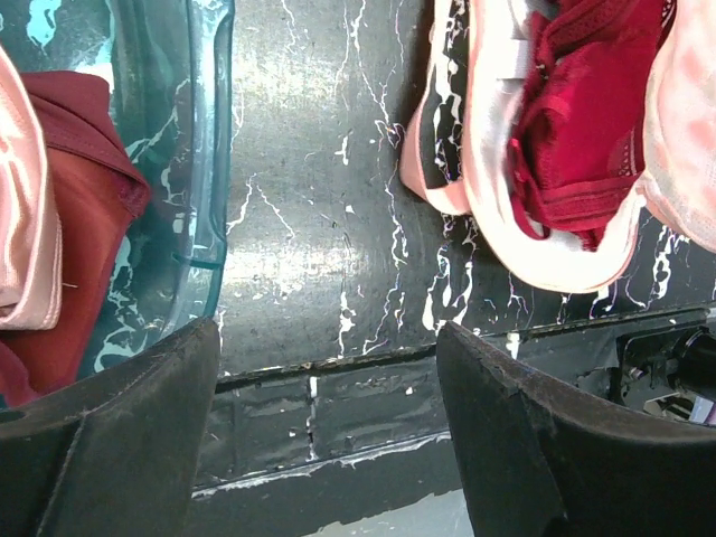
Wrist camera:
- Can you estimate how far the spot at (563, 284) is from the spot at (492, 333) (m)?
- 0.066 metres
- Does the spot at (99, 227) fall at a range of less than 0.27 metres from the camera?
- yes
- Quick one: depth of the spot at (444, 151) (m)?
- 0.319 metres
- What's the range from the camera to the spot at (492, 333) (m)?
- 0.373 metres
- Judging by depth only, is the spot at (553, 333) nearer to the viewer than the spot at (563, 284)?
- no
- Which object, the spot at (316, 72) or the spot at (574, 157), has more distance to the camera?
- the spot at (574, 157)
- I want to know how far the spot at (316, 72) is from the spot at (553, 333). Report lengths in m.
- 0.281 metres
